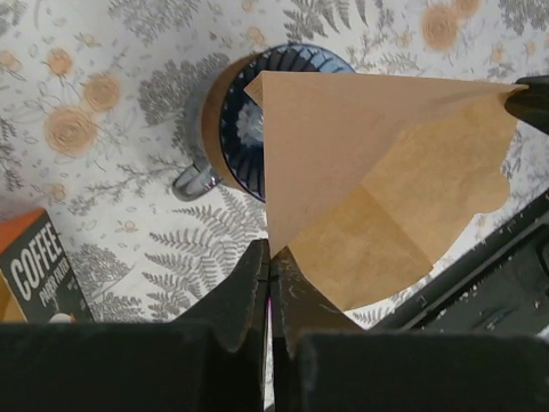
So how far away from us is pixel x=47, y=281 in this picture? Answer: 322mm
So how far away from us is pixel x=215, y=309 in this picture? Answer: 86mm
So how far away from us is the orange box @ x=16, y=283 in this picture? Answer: 267mm
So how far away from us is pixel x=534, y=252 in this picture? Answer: 538mm
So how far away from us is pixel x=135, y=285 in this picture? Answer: 406mm
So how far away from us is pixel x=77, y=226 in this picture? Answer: 381mm
